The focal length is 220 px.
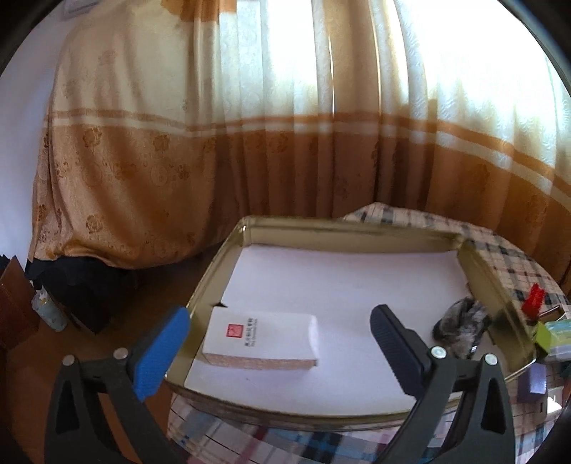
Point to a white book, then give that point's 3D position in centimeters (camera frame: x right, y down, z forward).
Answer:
(264, 339), at (-1.0, 6.3, 13.6)

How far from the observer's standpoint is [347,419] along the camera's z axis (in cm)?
7.5

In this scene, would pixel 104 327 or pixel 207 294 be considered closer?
pixel 207 294

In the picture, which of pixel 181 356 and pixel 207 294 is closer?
pixel 181 356

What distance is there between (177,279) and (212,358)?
1092 mm

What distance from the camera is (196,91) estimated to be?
82.3 centimetres

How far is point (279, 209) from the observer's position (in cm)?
94.5

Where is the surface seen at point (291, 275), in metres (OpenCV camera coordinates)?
(0.012, 0.033, 0.227)

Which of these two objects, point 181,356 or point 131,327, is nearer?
point 181,356

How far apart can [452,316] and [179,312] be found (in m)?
0.20

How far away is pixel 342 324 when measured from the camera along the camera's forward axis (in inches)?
6.93

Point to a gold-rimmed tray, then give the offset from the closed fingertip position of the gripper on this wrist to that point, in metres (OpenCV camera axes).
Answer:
(350, 228), offset (0.082, -0.053, 0.111)

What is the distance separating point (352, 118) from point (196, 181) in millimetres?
782

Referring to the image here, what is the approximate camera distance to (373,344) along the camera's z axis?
0.509 ft

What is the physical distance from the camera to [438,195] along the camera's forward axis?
437 millimetres

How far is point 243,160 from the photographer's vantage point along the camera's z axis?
1.01m

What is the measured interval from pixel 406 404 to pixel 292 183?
81.8 centimetres

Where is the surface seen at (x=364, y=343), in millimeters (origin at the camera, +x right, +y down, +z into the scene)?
(70, 82, 157)

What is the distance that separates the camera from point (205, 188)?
3.421ft
